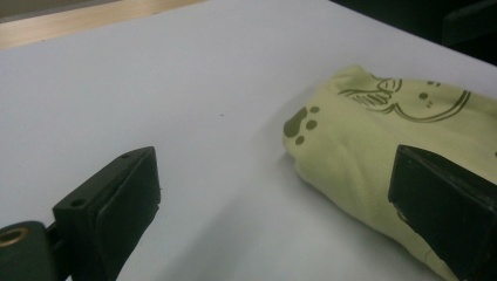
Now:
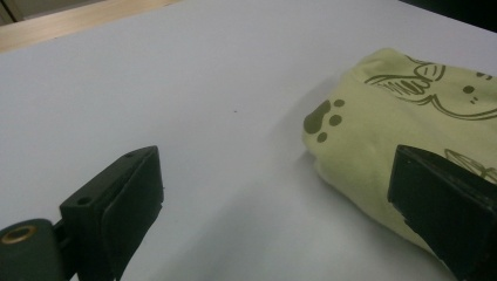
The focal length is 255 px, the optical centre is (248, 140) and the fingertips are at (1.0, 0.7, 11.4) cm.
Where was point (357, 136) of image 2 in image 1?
[330, 139]
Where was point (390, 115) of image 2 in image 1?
[359, 121]
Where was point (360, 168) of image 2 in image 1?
[333, 166]
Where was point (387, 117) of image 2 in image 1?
[356, 123]
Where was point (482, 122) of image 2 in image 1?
[437, 123]
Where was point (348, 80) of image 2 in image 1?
[323, 90]
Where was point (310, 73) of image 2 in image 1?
[289, 82]
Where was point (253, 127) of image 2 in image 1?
[238, 130]
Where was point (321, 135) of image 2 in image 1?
[299, 138]
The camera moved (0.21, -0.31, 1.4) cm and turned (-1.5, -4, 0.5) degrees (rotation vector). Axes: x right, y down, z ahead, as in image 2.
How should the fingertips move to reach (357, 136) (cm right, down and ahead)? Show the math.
In image 1: (330, 139)
Lens distortion: small
With the camera's turn undone = (330, 139) rotated by (1.5, 4, -0.5) degrees = (350, 131)
Disparity in x = 350 - 357 = -7 px, too small to triangulate
Depth ≈ 14.0 cm
Right of the camera = (x - centre x) * depth / focal length = (357 - 248) * 14.0 / 255 = 6.0 cm
Down from the camera = (y - centre y) * depth / focal length = (136 - 140) * 14.0 / 255 = -0.2 cm
From the fingertips = (right, down, depth) - fingertips = (6.0, -0.2, 14.0) - (1.0, 0.7, 11.4) = (5.0, -0.9, 2.6) cm
Is that point where the fingertips would close? no
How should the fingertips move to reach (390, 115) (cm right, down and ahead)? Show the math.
In image 1: (359, 121)
Lens distortion: small
With the camera's turn undone = (359, 121) rotated by (1.5, 4, -0.5) degrees = (381, 112)
Disparity in x = 381 - 390 = -9 px, too small to triangulate
Depth ≈ 14.8 cm
Right of the camera = (x - centre x) * depth / focal length = (390 - 248) * 14.8 / 255 = 8.2 cm
Down from the camera = (y - centre y) * depth / focal length = (115 - 140) * 14.8 / 255 = -1.5 cm
From the fingertips = (right, down, depth) - fingertips = (8.2, -1.5, 14.8) - (1.0, 0.7, 11.4) = (7.2, -2.2, 3.4) cm
Is that point where the fingertips would close? no
